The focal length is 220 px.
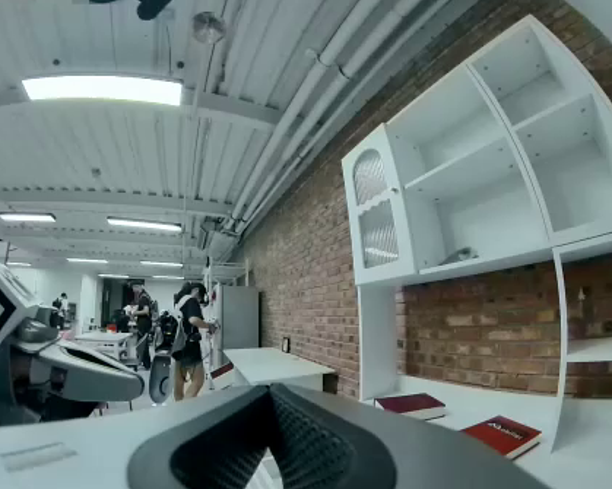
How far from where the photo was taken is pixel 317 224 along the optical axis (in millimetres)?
1852

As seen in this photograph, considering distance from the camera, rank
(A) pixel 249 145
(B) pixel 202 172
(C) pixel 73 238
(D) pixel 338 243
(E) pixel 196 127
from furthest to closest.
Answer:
(C) pixel 73 238 → (B) pixel 202 172 → (A) pixel 249 145 → (E) pixel 196 127 → (D) pixel 338 243

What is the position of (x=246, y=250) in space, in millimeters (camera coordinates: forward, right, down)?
(3671, -1023, 88)

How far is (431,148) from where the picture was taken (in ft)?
3.104

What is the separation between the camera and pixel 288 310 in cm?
211.9

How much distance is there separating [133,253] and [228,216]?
98.45 inches

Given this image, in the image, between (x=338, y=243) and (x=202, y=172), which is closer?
(x=338, y=243)

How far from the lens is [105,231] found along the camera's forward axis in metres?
3.392

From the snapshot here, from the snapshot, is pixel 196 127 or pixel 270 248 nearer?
pixel 196 127

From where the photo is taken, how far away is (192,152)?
2165 mm

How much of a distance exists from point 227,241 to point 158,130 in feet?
7.956

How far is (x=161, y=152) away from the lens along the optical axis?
6.847 ft

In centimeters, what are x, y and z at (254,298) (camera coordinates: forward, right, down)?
(269.0, -64.9, 69.0)

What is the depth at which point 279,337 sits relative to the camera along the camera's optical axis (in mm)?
2198

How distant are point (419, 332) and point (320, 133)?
153.2cm

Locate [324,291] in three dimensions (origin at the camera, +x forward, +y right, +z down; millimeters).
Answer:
(1654, 150, 353)

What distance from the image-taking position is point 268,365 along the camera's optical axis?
1484 mm

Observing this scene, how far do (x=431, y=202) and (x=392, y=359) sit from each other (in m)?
0.716

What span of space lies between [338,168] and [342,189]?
0.640 feet

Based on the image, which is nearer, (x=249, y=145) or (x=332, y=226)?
(x=332, y=226)

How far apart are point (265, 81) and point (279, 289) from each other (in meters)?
1.974

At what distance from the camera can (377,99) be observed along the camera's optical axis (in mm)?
1361

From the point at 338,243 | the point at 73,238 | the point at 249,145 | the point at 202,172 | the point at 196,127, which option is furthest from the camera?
the point at 73,238
